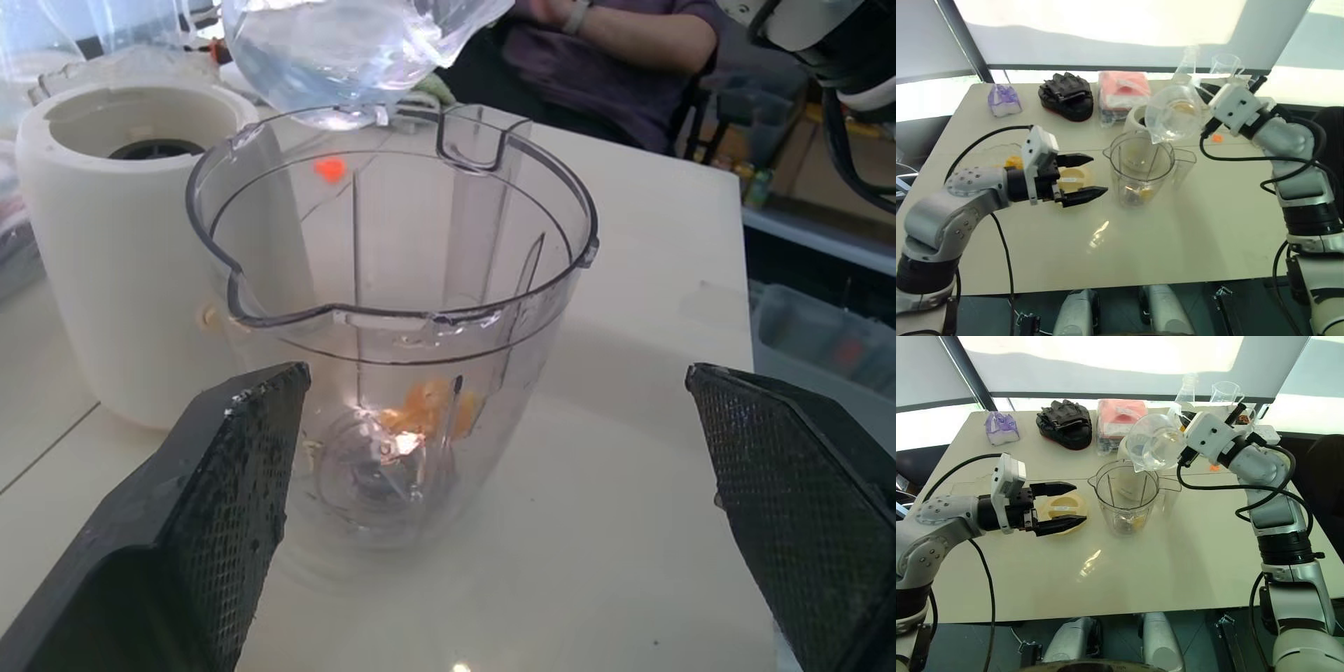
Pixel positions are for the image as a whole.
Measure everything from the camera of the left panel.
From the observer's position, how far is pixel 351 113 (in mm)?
226

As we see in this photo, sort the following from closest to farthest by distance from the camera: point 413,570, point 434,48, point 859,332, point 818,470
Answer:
point 818,470 < point 434,48 < point 413,570 < point 859,332

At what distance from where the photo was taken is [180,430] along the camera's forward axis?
6.9 centimetres

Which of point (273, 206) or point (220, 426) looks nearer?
point (220, 426)

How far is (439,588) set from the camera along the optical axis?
0.889 feet

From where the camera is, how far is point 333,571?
10.69 inches

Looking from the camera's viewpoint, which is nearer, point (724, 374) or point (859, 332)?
point (724, 374)

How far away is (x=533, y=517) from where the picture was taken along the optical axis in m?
0.305

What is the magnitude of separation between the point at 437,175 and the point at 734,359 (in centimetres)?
30.3

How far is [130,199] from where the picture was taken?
0.233 m

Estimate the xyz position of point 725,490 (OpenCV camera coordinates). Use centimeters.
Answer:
(4.6, 2.5, 9.0)

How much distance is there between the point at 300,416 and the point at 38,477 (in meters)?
0.275

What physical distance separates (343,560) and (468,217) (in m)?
0.178

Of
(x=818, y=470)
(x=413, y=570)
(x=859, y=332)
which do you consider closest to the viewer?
(x=818, y=470)

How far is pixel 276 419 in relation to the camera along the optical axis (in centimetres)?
8.5

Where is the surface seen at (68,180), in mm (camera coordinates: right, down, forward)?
(-158, -67, 232)

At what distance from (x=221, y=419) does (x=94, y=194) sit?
0.698 ft

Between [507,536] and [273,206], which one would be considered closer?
[273,206]

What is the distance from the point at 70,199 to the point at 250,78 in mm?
98

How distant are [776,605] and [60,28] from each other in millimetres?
714

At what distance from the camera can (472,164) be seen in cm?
23.8

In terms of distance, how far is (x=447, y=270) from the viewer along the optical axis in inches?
10.79

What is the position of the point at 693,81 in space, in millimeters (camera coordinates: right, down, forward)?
(477, -489, 1045)
